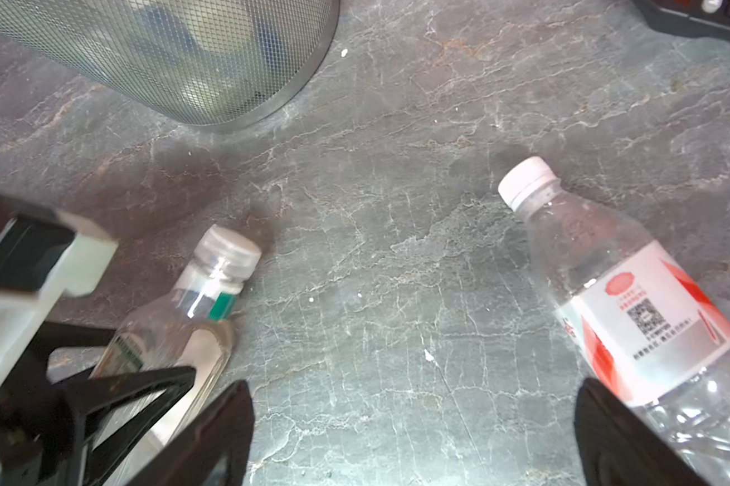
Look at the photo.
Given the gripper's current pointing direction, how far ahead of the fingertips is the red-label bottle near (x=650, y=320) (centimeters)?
6.2 centimeters.
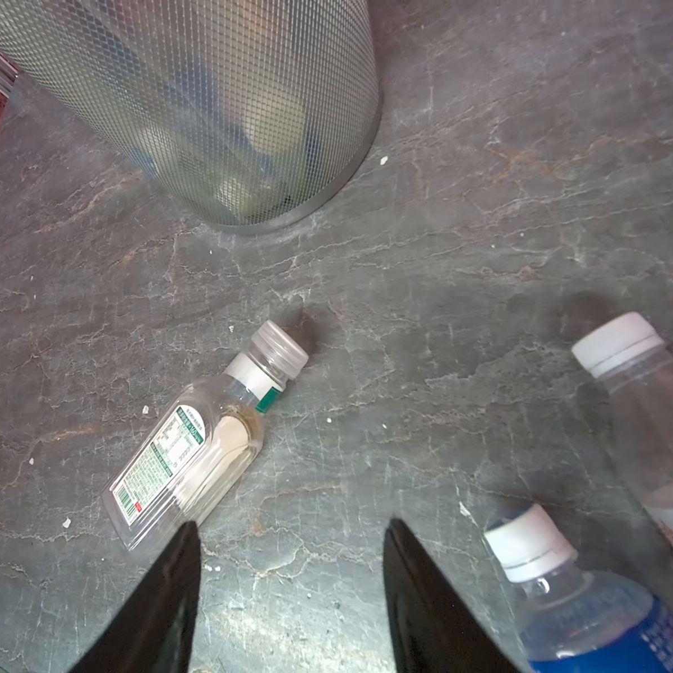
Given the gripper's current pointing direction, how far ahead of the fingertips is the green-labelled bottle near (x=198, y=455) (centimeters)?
11.4 centimeters.
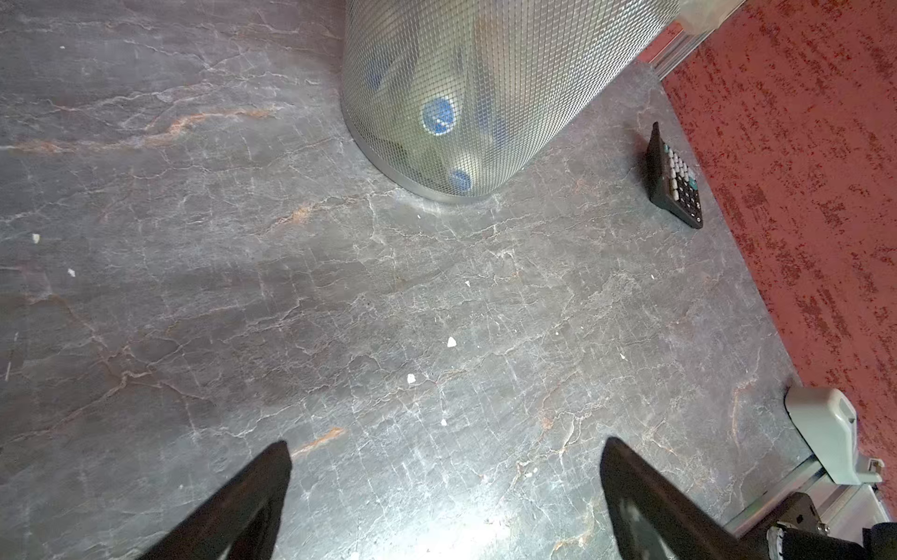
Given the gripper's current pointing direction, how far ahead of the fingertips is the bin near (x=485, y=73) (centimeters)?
17.9 centimeters.
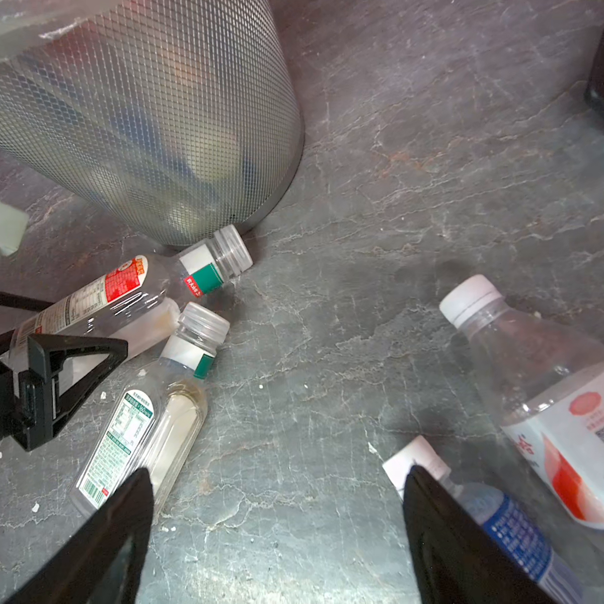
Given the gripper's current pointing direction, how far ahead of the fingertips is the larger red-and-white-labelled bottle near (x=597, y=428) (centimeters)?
4.8 centimeters.
